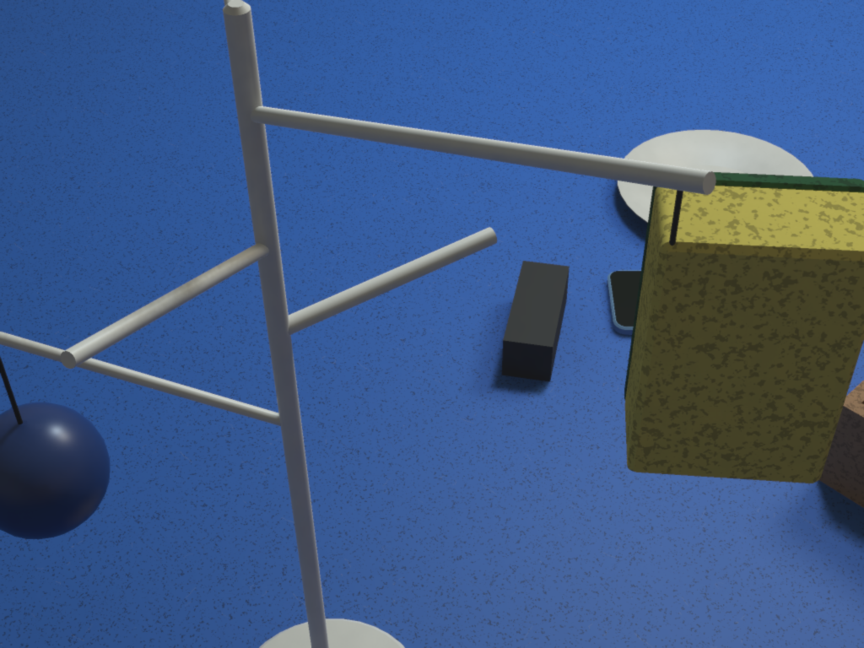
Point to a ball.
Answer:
(50,471)

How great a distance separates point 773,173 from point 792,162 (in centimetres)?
2.0

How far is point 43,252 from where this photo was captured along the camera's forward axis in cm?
104.9

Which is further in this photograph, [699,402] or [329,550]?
[329,550]

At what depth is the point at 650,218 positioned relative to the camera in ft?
1.192

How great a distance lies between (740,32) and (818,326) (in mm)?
1056

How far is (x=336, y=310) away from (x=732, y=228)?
0.732 ft

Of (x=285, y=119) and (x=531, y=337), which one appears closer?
(x=285, y=119)

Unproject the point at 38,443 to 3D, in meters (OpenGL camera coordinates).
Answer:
(-0.184, -0.056, -0.566)

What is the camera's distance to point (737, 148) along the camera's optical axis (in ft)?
3.716

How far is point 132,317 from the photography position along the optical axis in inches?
15.95

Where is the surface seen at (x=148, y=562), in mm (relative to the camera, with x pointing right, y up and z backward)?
(-187, -157, -800)

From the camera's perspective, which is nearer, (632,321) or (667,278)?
(667,278)

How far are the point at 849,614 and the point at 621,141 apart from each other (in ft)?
1.793

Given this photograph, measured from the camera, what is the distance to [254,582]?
78.7 centimetres

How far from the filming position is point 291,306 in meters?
0.992

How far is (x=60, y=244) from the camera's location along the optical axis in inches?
41.64

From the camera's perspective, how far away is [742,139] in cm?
113.6
